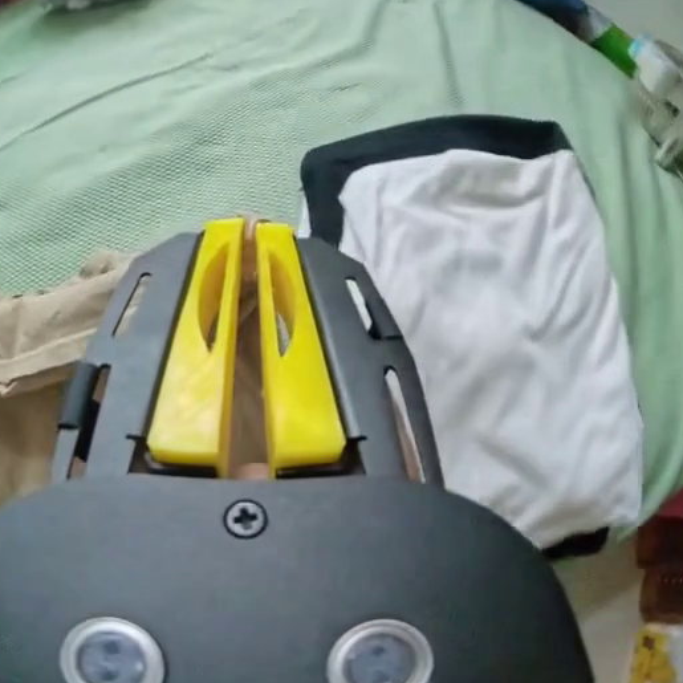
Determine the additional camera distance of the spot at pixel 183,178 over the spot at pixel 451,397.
6.5 in
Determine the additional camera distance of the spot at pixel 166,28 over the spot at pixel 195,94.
4.0 in
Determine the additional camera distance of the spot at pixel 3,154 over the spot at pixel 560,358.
4.6 in
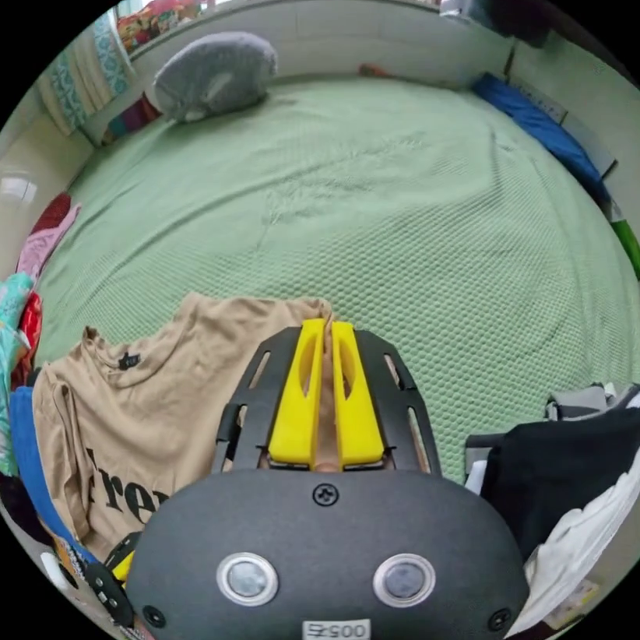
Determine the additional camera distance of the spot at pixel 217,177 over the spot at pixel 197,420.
5.7 in
